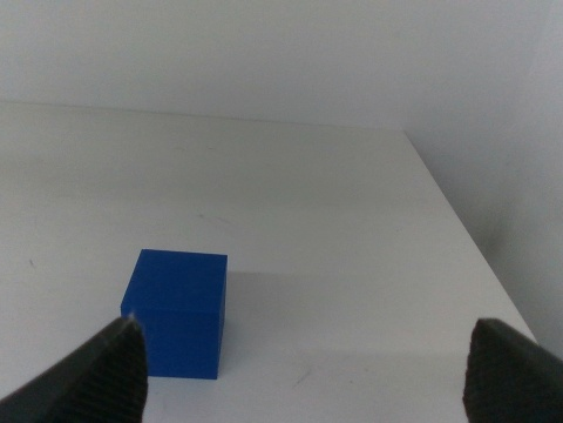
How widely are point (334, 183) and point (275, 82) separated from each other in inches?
6.84

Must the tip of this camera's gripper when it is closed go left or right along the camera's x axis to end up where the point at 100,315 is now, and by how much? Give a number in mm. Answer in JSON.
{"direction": "left", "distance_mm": 119}

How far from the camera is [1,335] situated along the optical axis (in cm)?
30.8

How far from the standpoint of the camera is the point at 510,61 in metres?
0.633

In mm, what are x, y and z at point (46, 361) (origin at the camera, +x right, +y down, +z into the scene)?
(-131, 83, 294)

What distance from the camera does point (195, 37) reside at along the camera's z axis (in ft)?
1.967

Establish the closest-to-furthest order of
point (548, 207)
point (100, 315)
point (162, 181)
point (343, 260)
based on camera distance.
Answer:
1. point (100, 315)
2. point (343, 260)
3. point (162, 181)
4. point (548, 207)

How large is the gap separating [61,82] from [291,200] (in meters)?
0.328

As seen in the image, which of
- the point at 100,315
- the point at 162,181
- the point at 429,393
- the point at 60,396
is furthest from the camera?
the point at 162,181

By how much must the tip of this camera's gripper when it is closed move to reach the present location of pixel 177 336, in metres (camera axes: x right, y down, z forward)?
(-0.060, 0.032, 0.156)

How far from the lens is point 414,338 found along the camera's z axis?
34.0cm

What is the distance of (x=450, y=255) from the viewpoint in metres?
0.431

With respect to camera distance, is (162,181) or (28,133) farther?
(28,133)

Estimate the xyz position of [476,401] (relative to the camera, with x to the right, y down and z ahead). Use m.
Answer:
(0.041, 0.040, 0.113)

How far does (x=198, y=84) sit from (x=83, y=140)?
0.151 meters

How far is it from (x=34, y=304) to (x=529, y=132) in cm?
56.3

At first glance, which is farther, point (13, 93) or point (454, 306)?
point (13, 93)

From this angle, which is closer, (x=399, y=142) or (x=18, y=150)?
(x=18, y=150)

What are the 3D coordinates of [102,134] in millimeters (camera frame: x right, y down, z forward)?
(-194, -83, 575)

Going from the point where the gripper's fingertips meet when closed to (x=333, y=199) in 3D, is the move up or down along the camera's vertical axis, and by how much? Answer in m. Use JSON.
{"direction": "up", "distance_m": 0.044}

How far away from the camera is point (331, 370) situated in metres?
0.310

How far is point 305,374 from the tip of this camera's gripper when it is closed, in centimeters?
19.7

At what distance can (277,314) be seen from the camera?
13.70 inches

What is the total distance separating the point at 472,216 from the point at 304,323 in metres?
0.471

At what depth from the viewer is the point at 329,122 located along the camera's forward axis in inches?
25.99

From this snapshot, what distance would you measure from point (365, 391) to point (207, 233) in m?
0.186

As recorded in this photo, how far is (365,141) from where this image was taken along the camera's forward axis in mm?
634
